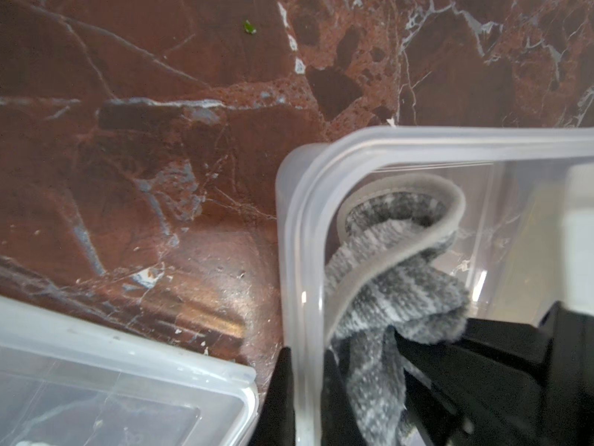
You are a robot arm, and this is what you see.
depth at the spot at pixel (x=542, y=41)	16.5 centimetres.
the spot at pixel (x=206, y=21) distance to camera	10.6 centimetres.
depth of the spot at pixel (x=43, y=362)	12.1 centimetres.
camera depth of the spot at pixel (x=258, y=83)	11.8 centimetres.
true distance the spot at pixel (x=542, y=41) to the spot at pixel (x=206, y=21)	22.4 centimetres.
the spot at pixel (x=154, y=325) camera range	13.3 centimetres.
